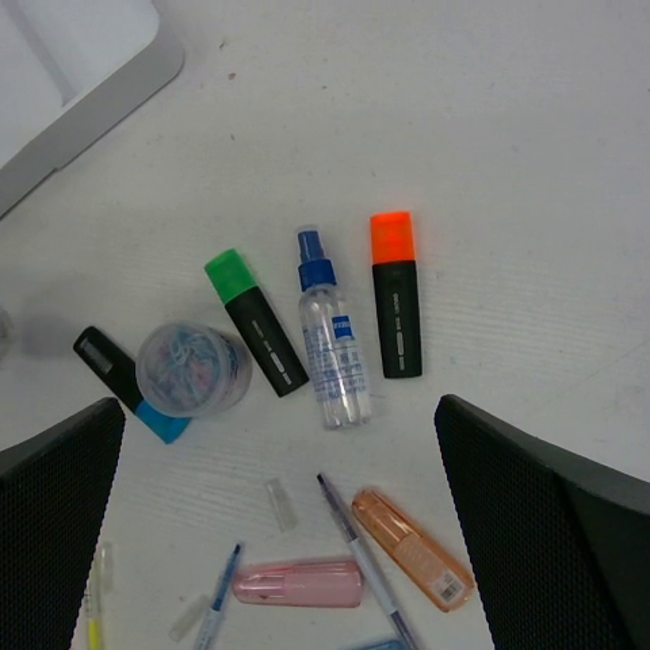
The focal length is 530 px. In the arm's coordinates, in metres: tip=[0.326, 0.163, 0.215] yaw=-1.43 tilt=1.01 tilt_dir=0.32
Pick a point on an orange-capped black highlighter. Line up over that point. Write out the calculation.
Orange-capped black highlighter: at (396, 260)
Going straight down, the gripper lands at: (361, 394)
Offset right in the picture ≈ 0.021 m
Offset up in the picture ≈ 0.083 m
Picture right, in the arm's axes = (cos(yaw), sin(yaw)) = (cos(-1.43), sin(-1.43)) = (0.140, -0.990)
Picture up, in the arm's axes = (-sin(yaw), cos(yaw)) = (0.990, 0.140)
Move = offset right · picture right + offset up · picture up = 0.021 · (0.140, -0.990) + 0.083 · (0.990, 0.140) = (0.085, -0.009) m
Target = tip + move = (0.326, 0.163) + (0.085, -0.009) = (0.411, 0.154) m
Distance to move = √(0.085² + (-0.009)²) = 0.085 m
Lined up before the move (within 0.02 m)? 0.085 ≥ 0.02, so no
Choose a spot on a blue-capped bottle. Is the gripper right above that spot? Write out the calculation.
Blue-capped bottle: at (337, 371)
Going straight down, the gripper lands at: (361, 394)
Offset right in the picture ≈ -0.014 m
Offset up in the picture ≈ 0.013 m
Picture right, in the arm's axes = (cos(yaw), sin(yaw)) = (cos(-1.43), sin(-1.43)) = (0.140, -0.990)
Picture up, in the arm's axes = (-sin(yaw), cos(yaw)) = (0.990, 0.140)
Move = offset right · picture right + offset up · picture up = -0.014 · (0.140, -0.990) + 0.013 · (0.990, 0.140) = (0.011, 0.016) m
Target = tip + move = (0.326, 0.163) + (0.011, 0.016) = (0.337, 0.179) m
Distance to move = √(0.011² + 0.016²) = 0.019 m
Lined up (within 0.02 m)? 0.019 < 0.02, so yes
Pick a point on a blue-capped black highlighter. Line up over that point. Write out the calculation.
Blue-capped black highlighter: at (98, 351)
Going straight down, the gripper lands at: (361, 394)
Offset right in the picture ≈ -0.190 m
Offset up in the picture ≈ 0.029 m
Picture right, in the arm's axes = (cos(yaw), sin(yaw)) = (cos(-1.43), sin(-1.43)) = (0.140, -0.990)
Picture up, in the arm's axes = (-sin(yaw), cos(yaw)) = (0.990, 0.140)
Move = offset right · picture right + offset up · picture up = -0.190 · (0.140, -0.990) + 0.029 · (0.990, 0.140) = (0.002, 0.192) m
Target = tip + move = (0.326, 0.163) + (0.002, 0.192) = (0.328, 0.355) m
Distance to move = √(0.002² + 0.192²) = 0.192 m
Lined up before the move (within 0.02 m)? 0.192 ≥ 0.02, so no
